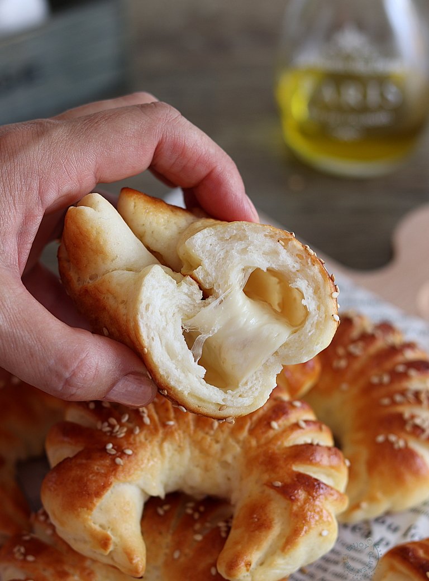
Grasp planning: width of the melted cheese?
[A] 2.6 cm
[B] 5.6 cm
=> A
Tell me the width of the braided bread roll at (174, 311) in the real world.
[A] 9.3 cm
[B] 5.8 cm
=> B
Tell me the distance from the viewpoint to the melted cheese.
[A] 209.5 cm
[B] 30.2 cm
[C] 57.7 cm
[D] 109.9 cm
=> B
